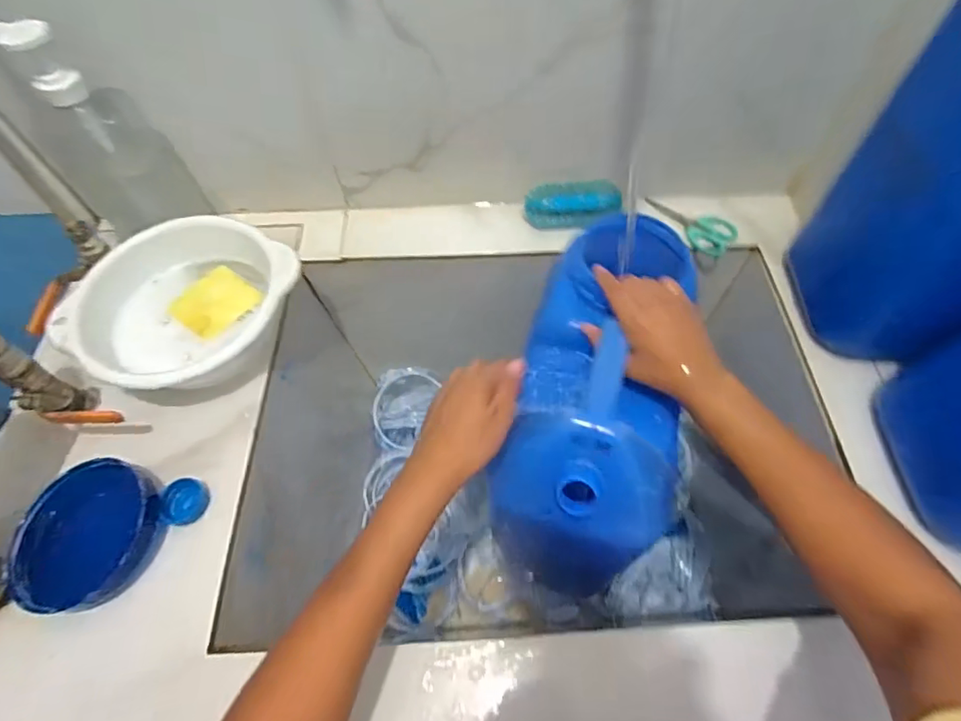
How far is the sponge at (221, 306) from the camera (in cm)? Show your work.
Endpoints: (185, 329), (246, 279)
Real span ≈ 8.7 cm
Apparent span = √((246 - 185)² + (329 - 279)²) = 79 px
Focal length ≈ 530 px
Distance from the camera = focal length · real span / apparent span = 530 · 8.7 / 79 = 58.4 cm
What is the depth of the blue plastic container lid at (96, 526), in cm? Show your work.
Endpoints: (14, 536), (162, 535)
Real span ≈ 13.2 cm
Apparent span = √((162 - 14)² + (536 - 535)²) = 148 px
Distance from the camera = focal length · real span / apparent span = 530 · 13.2 / 148 = 47.3 cm
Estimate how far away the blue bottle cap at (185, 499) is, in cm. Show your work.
Endpoints: (159, 501), (210, 501)
Real span ≈ 4.7 cm
Apparent span = 210 - 159 = 51 px
Distance from the camera = focal length · real span / apparent span = 530 · 4.7 / 51 = 48.8 cm
